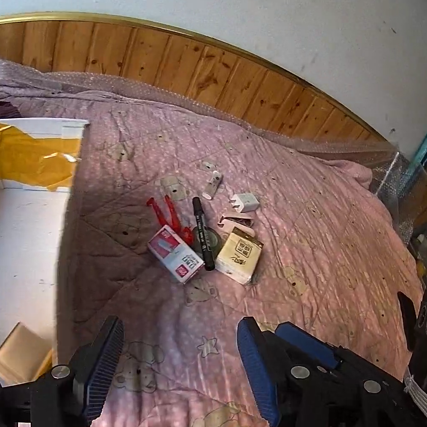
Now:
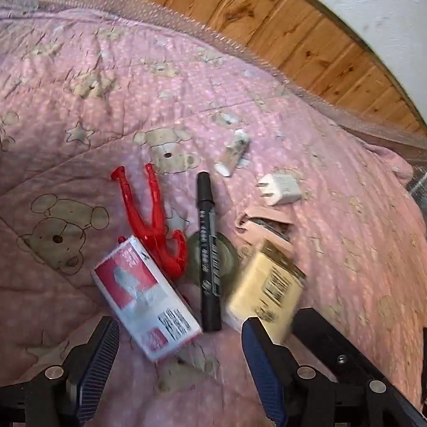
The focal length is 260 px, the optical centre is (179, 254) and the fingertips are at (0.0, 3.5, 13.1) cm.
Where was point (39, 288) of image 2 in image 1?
[120, 254]
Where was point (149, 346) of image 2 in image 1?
[179, 275]
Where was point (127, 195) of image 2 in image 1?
[157, 211]
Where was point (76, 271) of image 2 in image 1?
[136, 247]
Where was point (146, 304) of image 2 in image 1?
[175, 254]
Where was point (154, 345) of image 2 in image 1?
[182, 273]
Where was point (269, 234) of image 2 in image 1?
[237, 224]
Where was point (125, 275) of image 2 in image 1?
[164, 242]
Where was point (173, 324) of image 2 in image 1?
[190, 262]
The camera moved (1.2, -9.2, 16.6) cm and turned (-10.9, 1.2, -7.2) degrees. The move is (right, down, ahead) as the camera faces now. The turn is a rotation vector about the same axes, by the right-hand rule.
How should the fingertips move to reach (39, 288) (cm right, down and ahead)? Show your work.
Match in image 1: (120, 254)
Lens distortion: noticeable, but triangulation still works here
Without the rotation = (120, 254) rotated by (10.9, -1.2, 7.2) degrees = (117, 196)
Parallax in y = 196 − 288 = -92 px
Pixels from centre = 196 − 254 = -58 px
Depth = (focal length × move down − pixels from centre × move ahead) / parallax = (260 × (-9.2) − (-58) × 16.6) / (-92) = (-2392 − (-962.8)) / (-92) = -1429.2 / (-92) = 15.5 cm
Right of the camera ≈ -9.4 cm
Down from the camera ≈ 2.3 cm
From the fingertips = (right, down, depth) − fingertips = (-9.4, 2.3, 15.5) − (0.0, 3.5, 13.1) = (-9.4, -1.2, 2.4) cm
Would the fingertips close on that exact spot? no
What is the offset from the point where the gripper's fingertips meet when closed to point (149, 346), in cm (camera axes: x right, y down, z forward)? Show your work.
Match in image 1: (179, 275)
Lens distortion: small
Without the rotation = (179, 275) rotated by (10.9, -1.2, 7.2) degrees = (174, 225)
Parallax in y = 225 − 346 = -121 px
Pixels from centre = 225 − 254 = -29 px
Depth = (focal length × move down − pixels from centre × move ahead) / parallax = (260 × (-9.2) − (-29) × 16.6) / (-121) = (-2392 − (-481.4)) / (-121) = -1910.6 / (-121) = 15.8 cm
Right of the camera ≈ -2.0 cm
Down from the camera ≈ 5.9 cm
From the fingertips = (right, down, depth) − fingertips = (-2.0, 5.9, 15.8) − (0.0, 3.5, 13.1) = (-2.0, 2.4, 2.7) cm
Would the fingertips close on that exact spot? no
